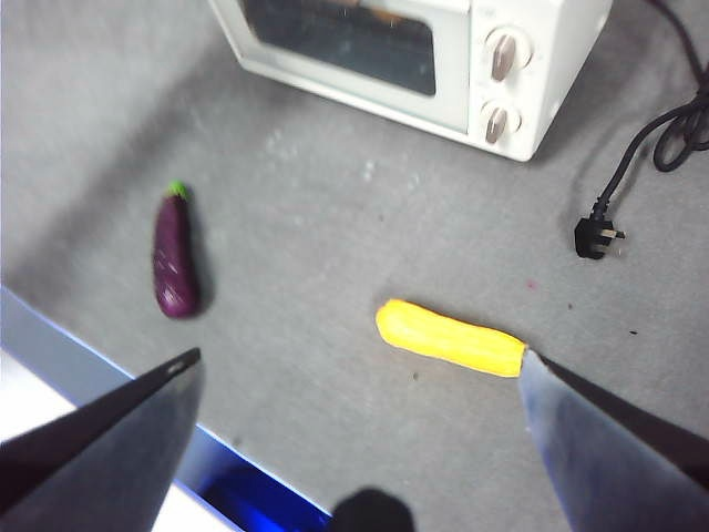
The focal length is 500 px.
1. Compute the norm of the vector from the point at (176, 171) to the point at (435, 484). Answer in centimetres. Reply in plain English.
The actual distance between the point at (176, 171) and the point at (435, 484) is close to 43.0 centimetres.
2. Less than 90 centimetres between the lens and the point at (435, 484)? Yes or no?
yes
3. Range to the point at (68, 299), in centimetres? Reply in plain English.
The distance between the lens and the point at (68, 299) is 52.0 centimetres.
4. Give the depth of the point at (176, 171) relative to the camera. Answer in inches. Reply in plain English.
The estimated depth of the point at (176, 171) from the camera is 22.6 inches.
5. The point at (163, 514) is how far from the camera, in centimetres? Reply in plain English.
The camera is separated from the point at (163, 514) by 41.4 centimetres.
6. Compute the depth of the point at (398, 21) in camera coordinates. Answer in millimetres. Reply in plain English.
Along the camera's viewing axis, the point at (398, 21) is 416 millimetres out.
